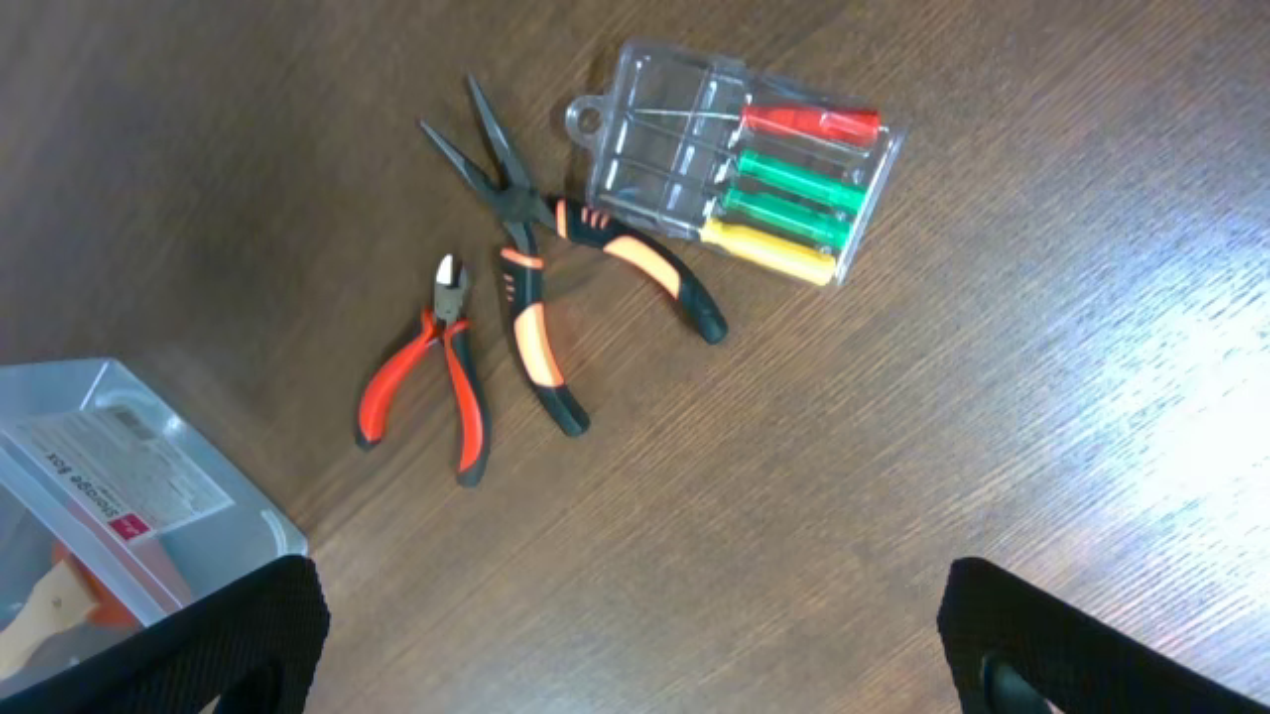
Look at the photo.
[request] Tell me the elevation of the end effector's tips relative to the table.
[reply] The drop is 20.3cm.
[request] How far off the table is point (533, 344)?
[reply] Its height is 1.6cm.
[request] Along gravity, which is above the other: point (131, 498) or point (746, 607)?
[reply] Point (131, 498) is higher.
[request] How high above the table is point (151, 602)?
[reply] It's 9.1cm up.
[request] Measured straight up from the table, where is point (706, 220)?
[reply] It's 1.7cm up.
